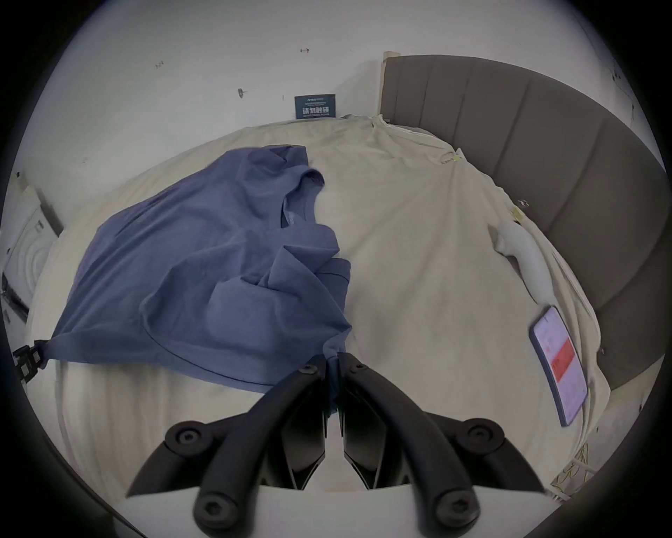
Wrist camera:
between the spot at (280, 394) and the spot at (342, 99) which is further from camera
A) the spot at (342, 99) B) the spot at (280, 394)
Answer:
A)
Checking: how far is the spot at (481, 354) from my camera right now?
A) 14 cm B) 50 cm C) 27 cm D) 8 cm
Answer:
A)
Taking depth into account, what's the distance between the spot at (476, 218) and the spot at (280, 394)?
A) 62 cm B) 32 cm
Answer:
B)
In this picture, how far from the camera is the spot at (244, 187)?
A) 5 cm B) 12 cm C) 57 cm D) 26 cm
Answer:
D)
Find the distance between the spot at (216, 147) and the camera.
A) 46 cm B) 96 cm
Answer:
A)
